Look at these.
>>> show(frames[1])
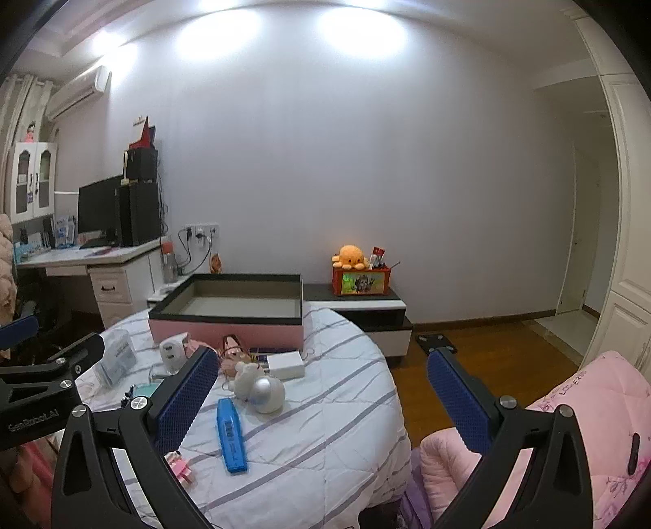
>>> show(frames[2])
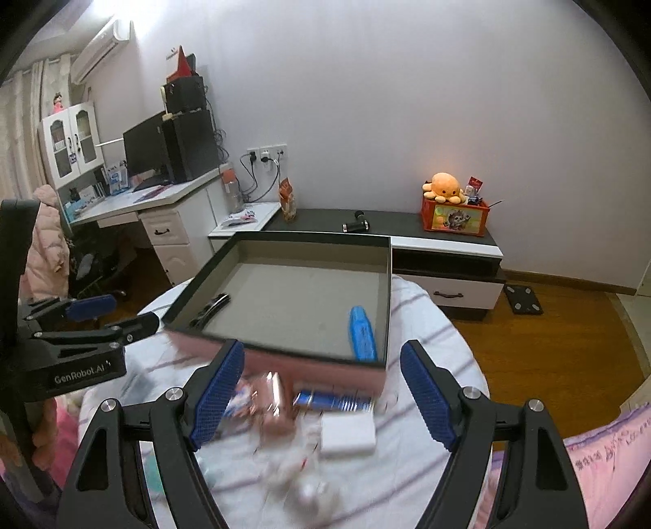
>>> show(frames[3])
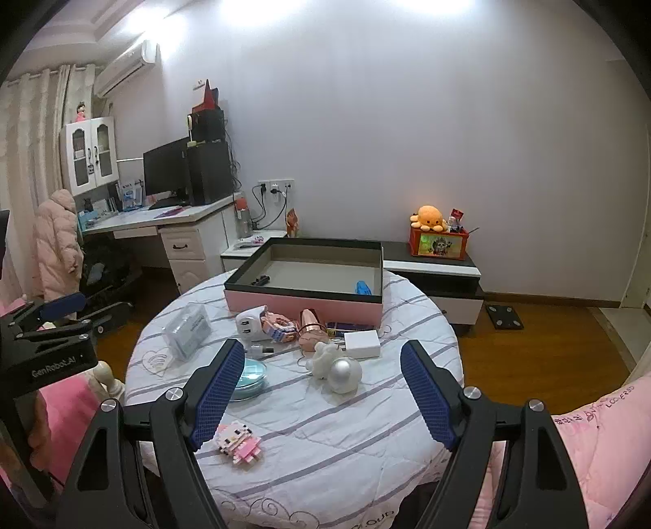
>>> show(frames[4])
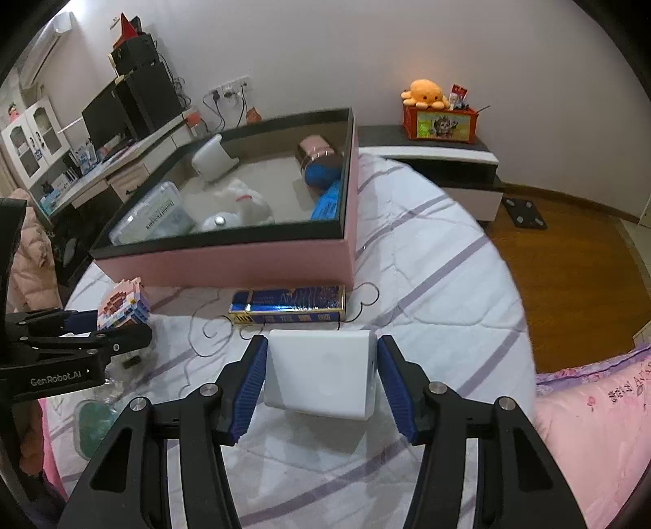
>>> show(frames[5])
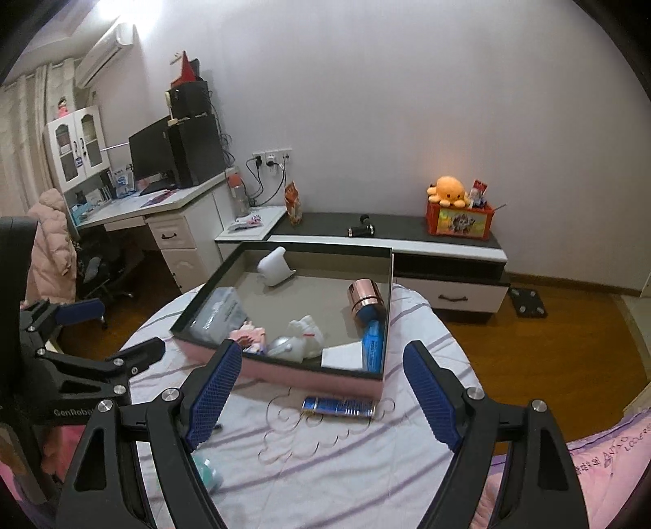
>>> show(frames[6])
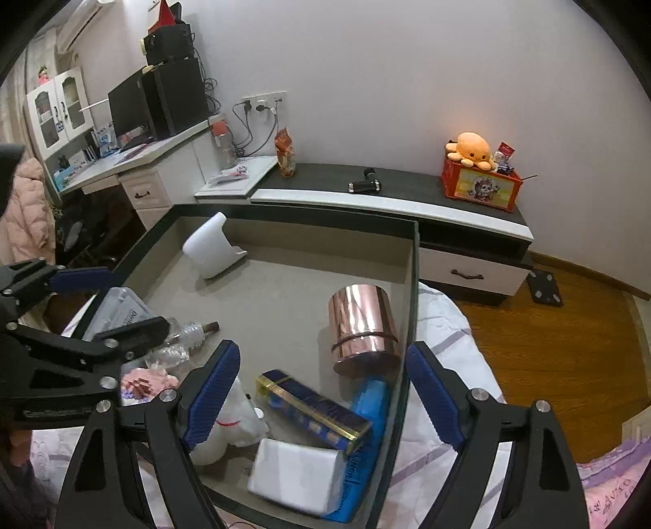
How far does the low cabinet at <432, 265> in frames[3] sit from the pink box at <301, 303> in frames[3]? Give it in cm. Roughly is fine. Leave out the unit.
104
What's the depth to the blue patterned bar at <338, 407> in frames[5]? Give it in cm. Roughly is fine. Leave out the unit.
24
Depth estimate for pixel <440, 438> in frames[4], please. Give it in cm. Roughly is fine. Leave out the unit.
5
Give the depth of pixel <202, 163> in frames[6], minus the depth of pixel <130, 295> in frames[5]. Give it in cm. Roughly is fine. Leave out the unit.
-56
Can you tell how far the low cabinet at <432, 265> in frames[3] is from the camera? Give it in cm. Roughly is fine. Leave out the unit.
124
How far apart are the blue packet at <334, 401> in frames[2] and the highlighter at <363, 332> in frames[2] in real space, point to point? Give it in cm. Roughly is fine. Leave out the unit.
9
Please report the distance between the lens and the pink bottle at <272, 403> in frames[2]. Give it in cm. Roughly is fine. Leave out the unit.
21
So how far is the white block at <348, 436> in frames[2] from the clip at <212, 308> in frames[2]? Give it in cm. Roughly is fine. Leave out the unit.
26
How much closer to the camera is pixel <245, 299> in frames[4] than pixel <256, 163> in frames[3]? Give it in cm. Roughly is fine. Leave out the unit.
130
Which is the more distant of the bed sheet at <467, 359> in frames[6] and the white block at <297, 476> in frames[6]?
bed sheet
